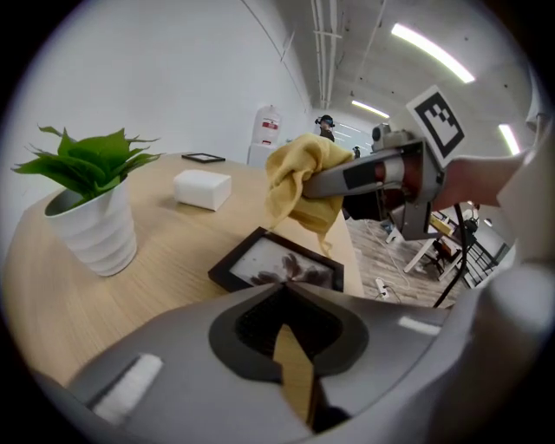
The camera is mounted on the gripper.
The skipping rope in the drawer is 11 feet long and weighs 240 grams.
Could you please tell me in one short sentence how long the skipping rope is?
The skipping rope is 11 feet long.
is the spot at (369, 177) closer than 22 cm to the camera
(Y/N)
Y
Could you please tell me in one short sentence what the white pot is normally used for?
It is normally used for holding a plant.
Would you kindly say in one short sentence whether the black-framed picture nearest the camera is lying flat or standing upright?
It is lying flat on the table.
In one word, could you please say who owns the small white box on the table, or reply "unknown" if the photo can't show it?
Unknown
